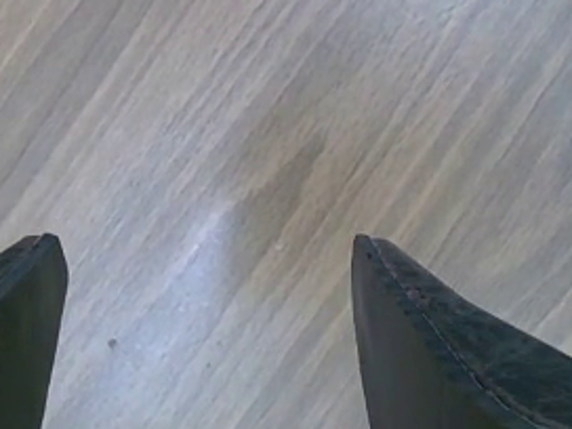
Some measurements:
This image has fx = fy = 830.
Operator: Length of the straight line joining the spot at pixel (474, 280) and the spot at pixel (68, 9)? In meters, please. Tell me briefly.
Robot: Straight line: 0.150 metres.
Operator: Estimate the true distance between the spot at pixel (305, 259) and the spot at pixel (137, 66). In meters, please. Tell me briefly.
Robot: I get 0.079 metres.
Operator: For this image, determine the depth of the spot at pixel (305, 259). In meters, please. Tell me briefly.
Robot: Approximately 0.254 metres.
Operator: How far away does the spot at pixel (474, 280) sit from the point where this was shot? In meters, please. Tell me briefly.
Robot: Its depth is about 0.250 metres.
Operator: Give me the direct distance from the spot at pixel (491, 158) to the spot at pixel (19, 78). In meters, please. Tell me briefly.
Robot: roughly 0.148 metres
